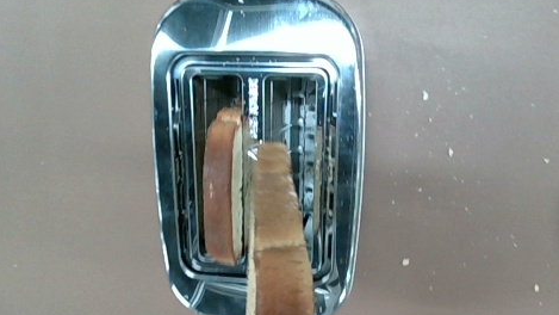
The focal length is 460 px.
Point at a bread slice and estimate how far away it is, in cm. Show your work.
Position in the image: (222, 173)
Opposite edges: (223, 109), (223, 264)
Size in the image = 264 - 109 = 155 px
Real size ~ 10.8 cm
Distance from the camera = focal length * real size / size in the image = 460 * 10.8 / 155 = 32.1 cm
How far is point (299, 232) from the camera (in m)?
0.16
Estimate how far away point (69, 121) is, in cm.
52.4
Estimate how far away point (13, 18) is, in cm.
49.9
